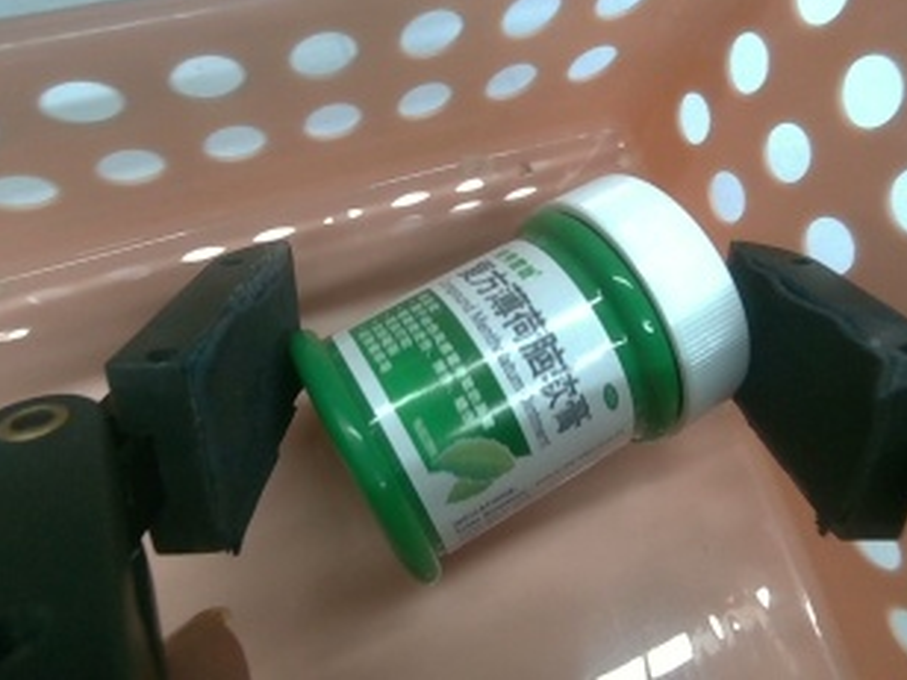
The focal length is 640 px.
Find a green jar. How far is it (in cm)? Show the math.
Pixel: (522, 363)
Edge pixels: (348, 467), (719, 256)
Size in pixels = √((719 − 348)² + (467 − 256)²) = 427 px
True size ≈ 5.1 cm
Distance = focal length × true size / size in pixels = 640 × 5.1 / 427 = 7.6 cm
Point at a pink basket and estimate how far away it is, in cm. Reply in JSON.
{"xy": [884, 107], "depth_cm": 7.8}
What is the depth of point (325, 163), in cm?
10.9
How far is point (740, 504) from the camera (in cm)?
11.9
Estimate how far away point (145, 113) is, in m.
0.083
